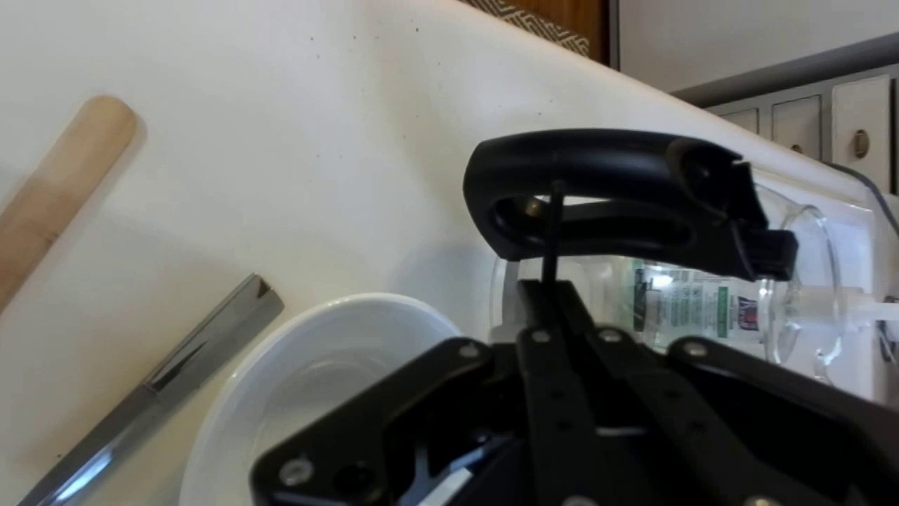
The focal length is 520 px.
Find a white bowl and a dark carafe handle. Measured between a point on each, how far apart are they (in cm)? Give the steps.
White bowl: at (302, 387), depth ≈ 21.2 cm
Dark carafe handle: at (604, 166), depth ≈ 19.4 cm
Difference in the image plane ≈ 14.8 cm
Depth difference = 21.2 - 19.4 = 1.8 cm
Distance = sqrt(difference in the image plane^2 + depth difference^2) = sqrt(14.8^2 + 1.8^2) = 14.9 cm
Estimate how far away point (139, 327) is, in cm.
17.6
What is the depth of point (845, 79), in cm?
147.8
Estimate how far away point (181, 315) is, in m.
0.184
